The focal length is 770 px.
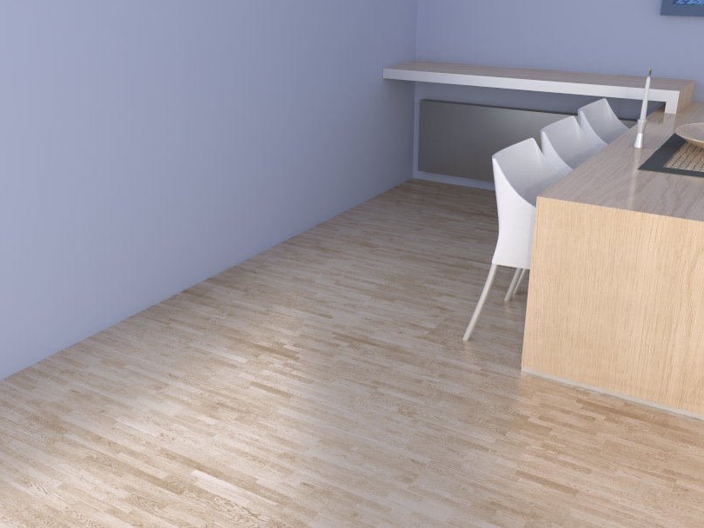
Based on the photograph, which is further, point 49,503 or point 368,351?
point 368,351

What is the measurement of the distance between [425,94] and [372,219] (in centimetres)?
118

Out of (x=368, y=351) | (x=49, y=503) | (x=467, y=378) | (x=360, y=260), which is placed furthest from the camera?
(x=360, y=260)

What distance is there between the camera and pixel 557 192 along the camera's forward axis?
111 inches

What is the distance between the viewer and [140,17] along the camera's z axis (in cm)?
326

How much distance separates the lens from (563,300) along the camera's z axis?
2.85m

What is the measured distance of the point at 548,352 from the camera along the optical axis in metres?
2.95

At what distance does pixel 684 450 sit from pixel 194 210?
7.88ft

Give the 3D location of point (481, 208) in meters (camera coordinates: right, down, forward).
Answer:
(0.84, -0.36, 5.02)

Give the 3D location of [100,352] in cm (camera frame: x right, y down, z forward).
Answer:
(-105, 37, 321)

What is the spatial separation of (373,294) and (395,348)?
0.56 m

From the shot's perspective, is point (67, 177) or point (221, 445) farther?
point (67, 177)

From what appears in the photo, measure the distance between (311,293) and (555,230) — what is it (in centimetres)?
138

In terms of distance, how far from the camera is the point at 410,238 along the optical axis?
14.8ft

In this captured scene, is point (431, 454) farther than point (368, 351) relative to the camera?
No

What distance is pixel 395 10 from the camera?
5.05m

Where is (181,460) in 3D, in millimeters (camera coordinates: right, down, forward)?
(-559, 645, 2504)

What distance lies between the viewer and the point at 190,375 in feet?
9.92

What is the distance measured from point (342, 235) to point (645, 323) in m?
2.16

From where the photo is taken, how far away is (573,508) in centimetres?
228

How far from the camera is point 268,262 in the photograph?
4152mm

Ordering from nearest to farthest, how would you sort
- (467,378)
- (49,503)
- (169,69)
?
(49,503) < (467,378) < (169,69)

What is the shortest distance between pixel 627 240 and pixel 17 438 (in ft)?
7.24
